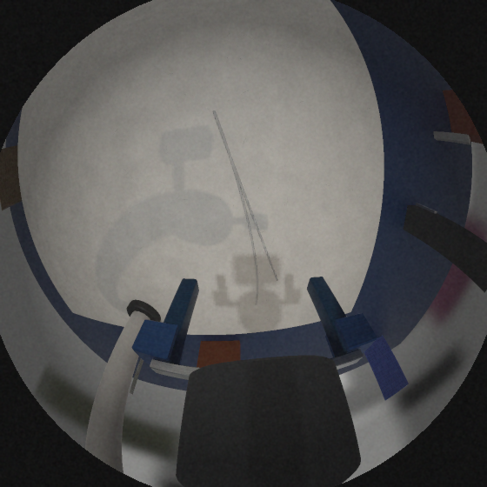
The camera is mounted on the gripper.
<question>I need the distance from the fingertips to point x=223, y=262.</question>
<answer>0.137 metres</answer>
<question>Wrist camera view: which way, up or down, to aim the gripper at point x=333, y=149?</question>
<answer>up</answer>
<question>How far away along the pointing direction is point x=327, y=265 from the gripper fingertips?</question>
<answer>0.121 metres</answer>
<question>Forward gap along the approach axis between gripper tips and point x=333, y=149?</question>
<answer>0.122 metres</answer>
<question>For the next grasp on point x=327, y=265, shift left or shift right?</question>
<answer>right</answer>
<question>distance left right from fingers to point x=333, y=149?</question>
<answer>0.123 metres to the right</answer>
